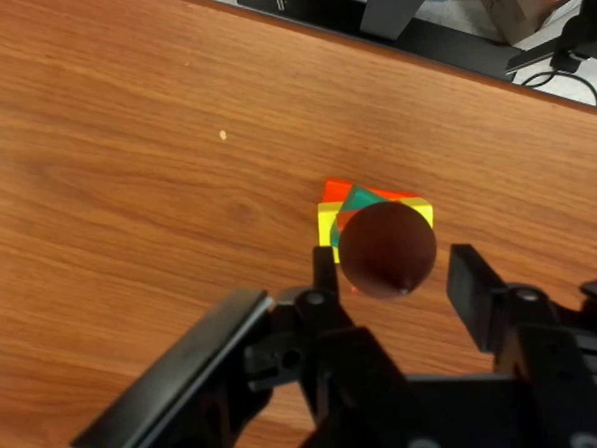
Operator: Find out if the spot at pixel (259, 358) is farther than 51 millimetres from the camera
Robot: Yep
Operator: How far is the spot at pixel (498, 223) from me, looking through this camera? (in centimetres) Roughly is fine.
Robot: 29 centimetres
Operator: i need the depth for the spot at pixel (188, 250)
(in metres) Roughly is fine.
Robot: 0.31 metres
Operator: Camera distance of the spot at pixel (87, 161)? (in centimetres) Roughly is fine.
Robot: 30 centimetres
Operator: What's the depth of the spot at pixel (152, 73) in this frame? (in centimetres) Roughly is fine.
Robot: 29 centimetres
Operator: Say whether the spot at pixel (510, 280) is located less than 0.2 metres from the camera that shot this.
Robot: Nope
